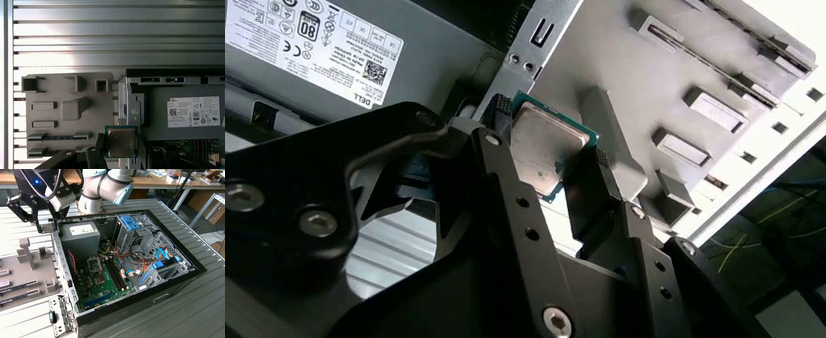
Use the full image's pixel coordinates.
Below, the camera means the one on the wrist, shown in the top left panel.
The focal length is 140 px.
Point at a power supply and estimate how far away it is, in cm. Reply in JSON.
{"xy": [186, 106], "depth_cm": 20.1}
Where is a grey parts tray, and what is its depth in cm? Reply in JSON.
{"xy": [102, 112], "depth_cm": 35.2}
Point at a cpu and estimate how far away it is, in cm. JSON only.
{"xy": [122, 142], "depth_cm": 15.1}
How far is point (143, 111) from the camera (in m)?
0.187
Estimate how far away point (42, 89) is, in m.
0.349
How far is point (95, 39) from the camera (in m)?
0.360
